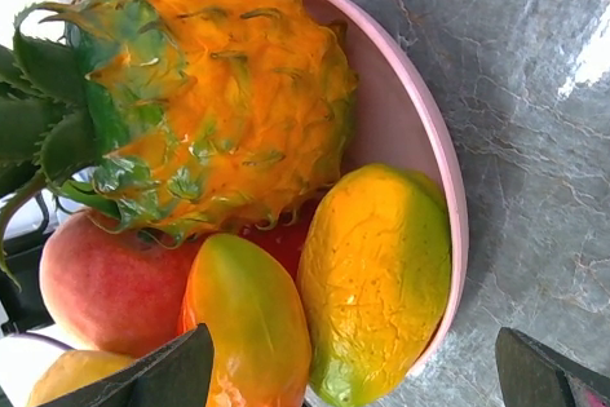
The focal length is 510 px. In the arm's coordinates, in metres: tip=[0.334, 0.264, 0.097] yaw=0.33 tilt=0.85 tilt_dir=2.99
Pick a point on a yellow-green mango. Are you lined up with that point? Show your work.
Yellow-green mango: at (376, 282)
Going straight down, the gripper lands at: (508, 246)
Gap right in the image ≈ -0.018 m
Gap up in the image ≈ 0.001 m
Image right, in the arm's axes = (cos(yaw), sin(yaw)) = (cos(0.33), sin(0.33)) = (0.946, 0.324)
Image up, in the arm's axes = (-sin(yaw), cos(yaw)) = (-0.324, 0.946)
Move = gap right × image right + gap up × image up = -0.018 × (0.946, 0.324) + 0.001 × (-0.324, 0.946) = (-0.017, -0.005) m
Target = tip + move = (0.334, 0.264) + (-0.017, -0.005) = (0.317, 0.259) m
Distance to move = √((-0.017)² + (-0.005)²) = 0.018 m
Lined up (within 0.02 m)? 0.018 < 0.02, so yes
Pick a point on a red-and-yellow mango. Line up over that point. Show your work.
Red-and-yellow mango: at (247, 346)
Going straight down, the gripper lands at: (508, 246)
Gap right in the image ≈ -0.039 m
Gap up in the image ≈ -0.016 m
Image right, in the arm's axes = (cos(yaw), sin(yaw)) = (cos(0.33), sin(0.33)) = (0.946, 0.324)
Image up, in the arm's axes = (-sin(yaw), cos(yaw)) = (-0.324, 0.946)
Move = gap right × image right + gap up × image up = -0.039 × (0.946, 0.324) + (-0.016) × (-0.324, 0.946) = (-0.032, -0.028) m
Target = tip + move = (0.334, 0.264) + (-0.032, -0.028) = (0.302, 0.236) m
Distance to move = √((-0.032)² + (-0.028)²) = 0.043 m
Lined up before moving (within 0.02 m)? 0.043 ≥ 0.02, so no
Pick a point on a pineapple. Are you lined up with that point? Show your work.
Pineapple: at (221, 101)
Going straight down, the gripper lands at: (508, 246)
Gap right in the image ≈ -0.061 m
Gap up in the image ≈ 0.060 m
Image right, in the arm's axes = (cos(yaw), sin(yaw)) = (cos(0.33), sin(0.33)) = (0.946, 0.324)
Image up, in the arm's axes = (-sin(yaw), cos(yaw)) = (-0.324, 0.946)
Move = gap right × image right + gap up × image up = -0.061 × (0.946, 0.324) + 0.060 × (-0.324, 0.946) = (-0.077, 0.037) m
Target = tip + move = (0.334, 0.264) + (-0.077, 0.037) = (0.257, 0.301) m
Distance to move = √((-0.077)² + 0.037²) = 0.085 m
Lined up (within 0.02 m)? 0.085 ≥ 0.02, so no
